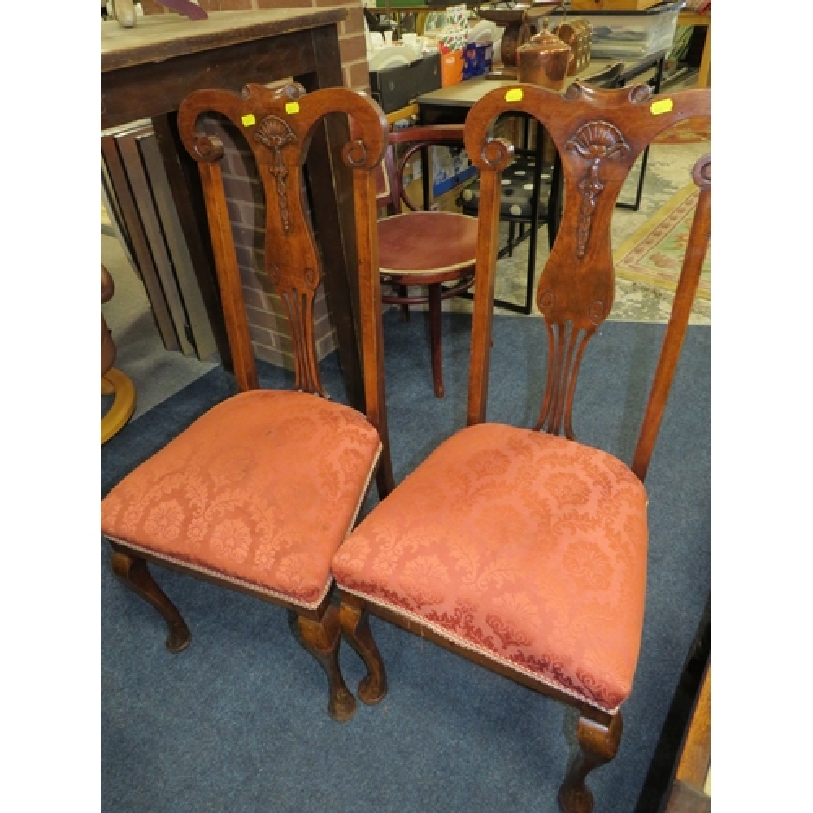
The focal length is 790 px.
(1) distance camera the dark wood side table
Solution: about 141.2 cm
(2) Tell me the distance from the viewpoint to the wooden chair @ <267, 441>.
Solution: about 135.3 cm
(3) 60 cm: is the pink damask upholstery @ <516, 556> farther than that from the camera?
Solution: yes
